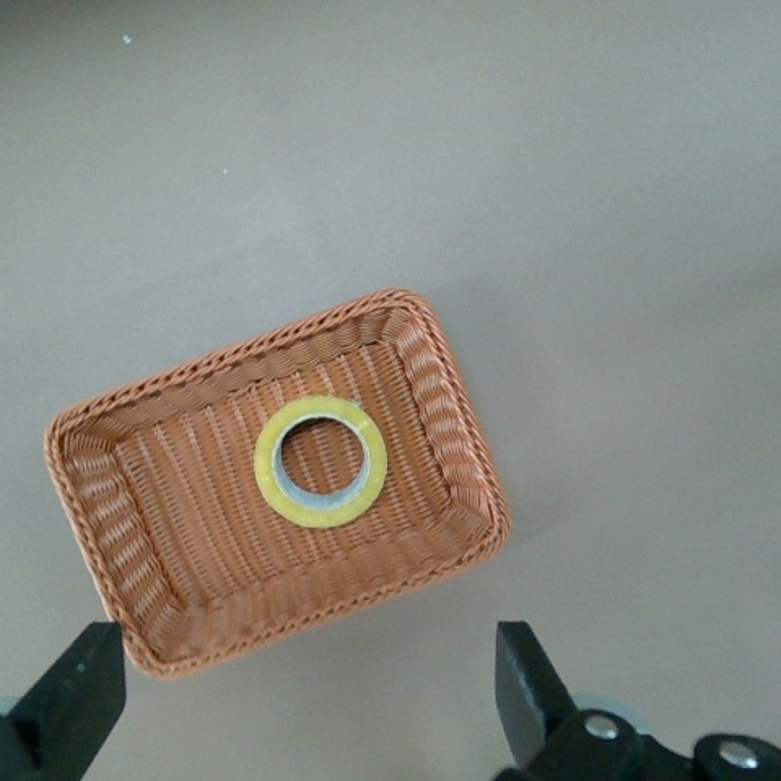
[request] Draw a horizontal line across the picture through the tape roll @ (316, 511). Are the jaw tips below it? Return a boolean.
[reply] true
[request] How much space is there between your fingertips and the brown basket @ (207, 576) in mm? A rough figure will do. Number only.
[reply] 440
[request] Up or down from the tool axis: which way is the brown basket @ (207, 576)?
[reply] down
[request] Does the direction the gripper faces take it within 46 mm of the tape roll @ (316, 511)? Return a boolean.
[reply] false
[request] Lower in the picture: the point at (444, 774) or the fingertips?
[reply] the point at (444, 774)
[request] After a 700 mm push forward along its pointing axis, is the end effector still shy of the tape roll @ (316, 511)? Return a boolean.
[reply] false
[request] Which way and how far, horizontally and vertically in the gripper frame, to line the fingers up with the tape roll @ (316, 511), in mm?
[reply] left 20, down 65
